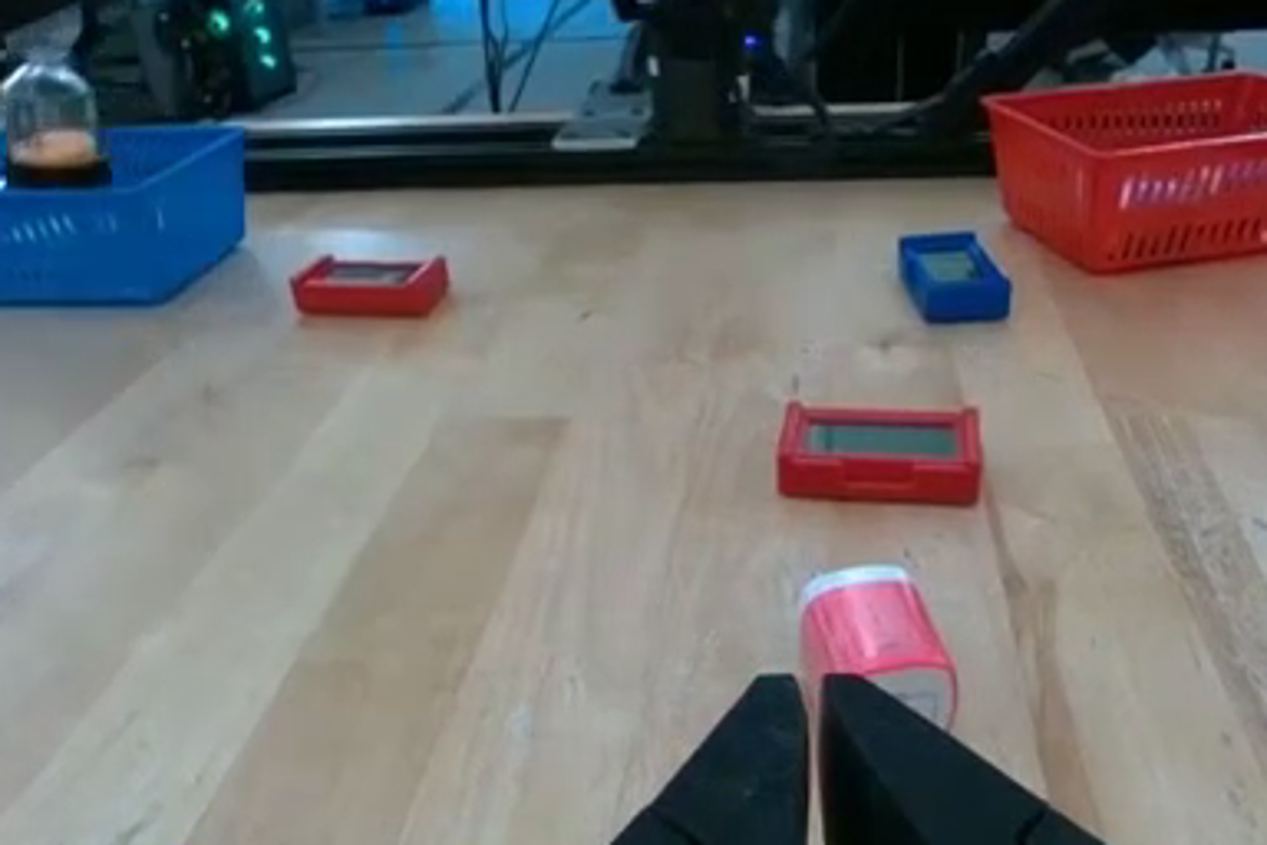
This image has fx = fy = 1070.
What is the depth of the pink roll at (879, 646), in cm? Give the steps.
Real size ≈ 3.3 cm
Endpoints: (800, 646), (945, 646)
Apparent size = 945 - 800 = 145 px
Distance from the camera = focal length · real size / apparent size = 1070 · 3.3 / 145 = 24.4 cm
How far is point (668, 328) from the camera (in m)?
0.45
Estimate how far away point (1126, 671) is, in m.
0.26
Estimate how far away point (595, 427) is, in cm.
38.1
